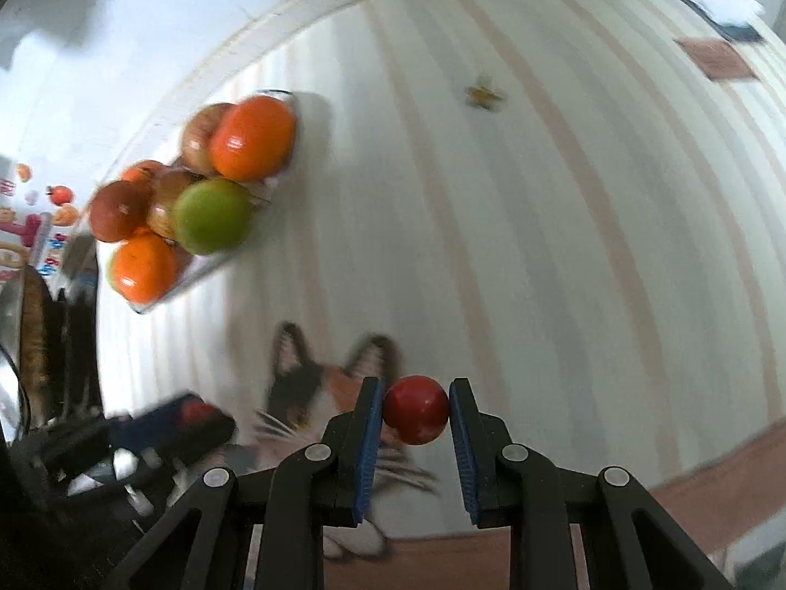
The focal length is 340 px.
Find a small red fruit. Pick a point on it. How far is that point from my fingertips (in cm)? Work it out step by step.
Where the fingertips would meet: pixel (417, 394), depth ≈ 12.9 cm
Small red fruit: pixel (415, 402), depth ≈ 11.2 cm
Ahead = object depth - fingertip depth = 11.2 - 12.9 = -1.7 cm
Right of the fingertips ≈ -0.1 cm
Down from the fingertips ≈ -0.2 cm
Distance = √(ahead² + right² + down²) = √((-1.7)² + (-0.1)² + (-0.2)²) = 1.7 cm
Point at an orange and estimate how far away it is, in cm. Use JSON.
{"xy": [251, 144], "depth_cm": 18.2}
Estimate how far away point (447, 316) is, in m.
0.182
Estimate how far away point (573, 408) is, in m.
0.153
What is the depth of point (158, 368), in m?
0.274
